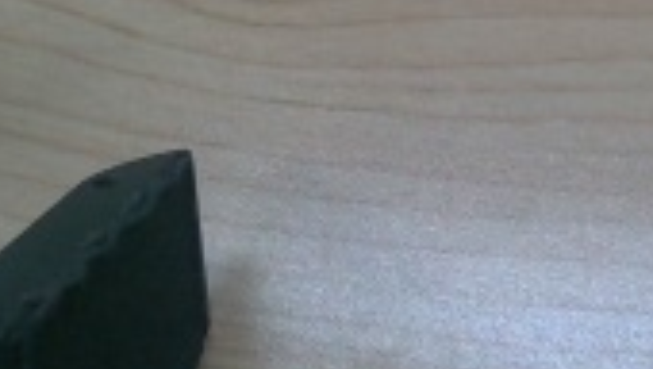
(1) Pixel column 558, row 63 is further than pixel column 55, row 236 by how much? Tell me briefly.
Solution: Looks like 4.4 centimeters.
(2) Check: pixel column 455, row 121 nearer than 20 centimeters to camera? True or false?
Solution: True
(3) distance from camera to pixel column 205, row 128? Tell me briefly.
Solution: It's about 12.4 centimeters away.
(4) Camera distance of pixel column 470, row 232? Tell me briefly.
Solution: Around 11.2 centimeters.
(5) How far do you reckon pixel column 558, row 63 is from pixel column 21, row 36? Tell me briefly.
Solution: 8.2 centimeters
